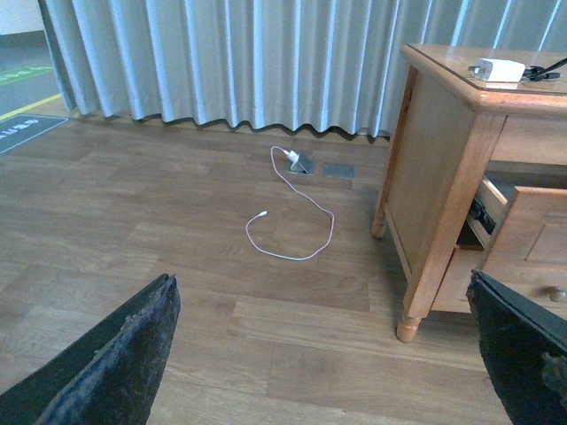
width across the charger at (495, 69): 2.9 cm
